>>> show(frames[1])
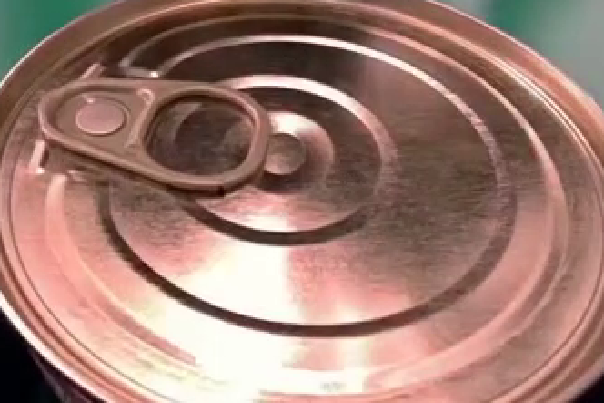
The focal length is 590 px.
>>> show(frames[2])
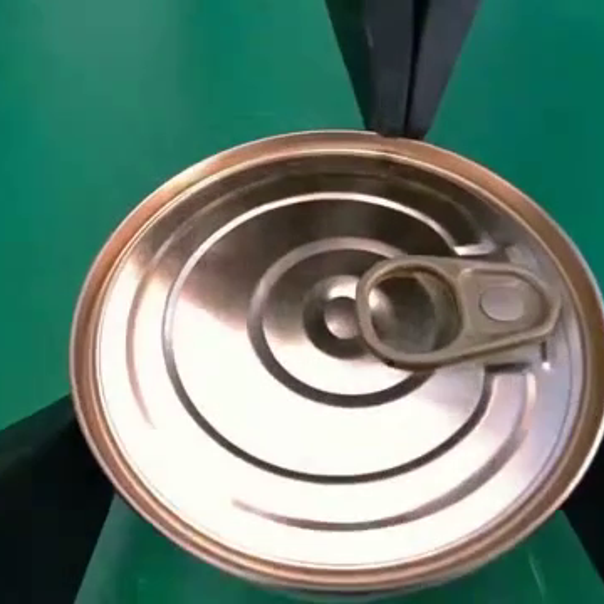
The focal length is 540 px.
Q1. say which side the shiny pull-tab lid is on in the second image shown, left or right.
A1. right

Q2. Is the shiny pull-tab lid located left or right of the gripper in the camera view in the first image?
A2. left

